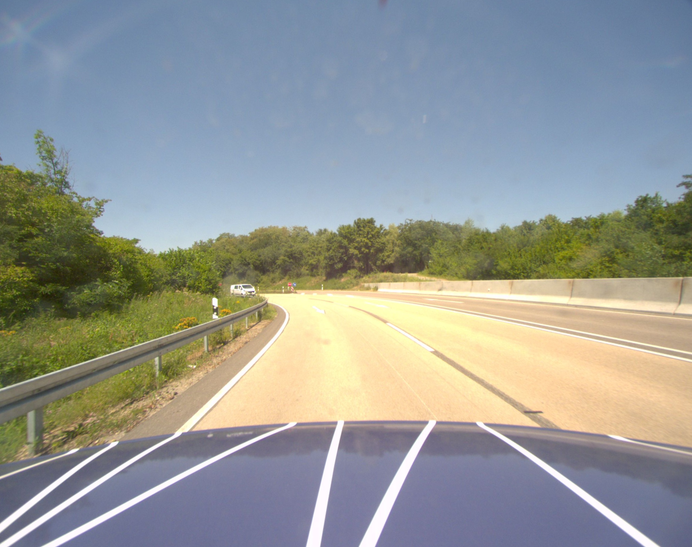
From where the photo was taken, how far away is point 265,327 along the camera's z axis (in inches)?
435

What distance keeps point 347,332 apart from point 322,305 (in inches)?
427

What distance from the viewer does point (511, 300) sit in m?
15.1

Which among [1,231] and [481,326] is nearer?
[481,326]

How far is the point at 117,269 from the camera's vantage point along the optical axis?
55.9 ft

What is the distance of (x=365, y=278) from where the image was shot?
47.7 meters

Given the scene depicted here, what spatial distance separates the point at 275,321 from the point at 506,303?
12.4 meters

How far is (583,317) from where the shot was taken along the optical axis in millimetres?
9457

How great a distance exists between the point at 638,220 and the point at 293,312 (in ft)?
109

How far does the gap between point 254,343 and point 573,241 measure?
42.7m

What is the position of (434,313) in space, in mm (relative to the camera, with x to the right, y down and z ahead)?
(4086, 1839, 12502)

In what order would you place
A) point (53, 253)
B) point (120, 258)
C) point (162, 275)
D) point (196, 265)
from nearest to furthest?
point (53, 253), point (120, 258), point (162, 275), point (196, 265)

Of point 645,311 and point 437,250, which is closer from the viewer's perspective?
point 645,311

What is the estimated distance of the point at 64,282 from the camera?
46.2ft

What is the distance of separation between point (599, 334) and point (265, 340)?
9.08 metres

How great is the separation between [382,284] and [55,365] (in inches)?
1254

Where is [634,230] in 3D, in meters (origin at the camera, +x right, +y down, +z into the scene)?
(27.08, -3.94, 26.10)

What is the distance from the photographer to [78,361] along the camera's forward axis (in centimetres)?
503

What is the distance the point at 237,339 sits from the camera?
28.6 ft

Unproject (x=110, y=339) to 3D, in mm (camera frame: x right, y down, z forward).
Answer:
(-6387, 1781, 7131)

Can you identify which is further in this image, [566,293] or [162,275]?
[162,275]

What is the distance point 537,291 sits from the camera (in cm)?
1362

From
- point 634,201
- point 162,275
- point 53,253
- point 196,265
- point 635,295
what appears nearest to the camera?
point 635,295
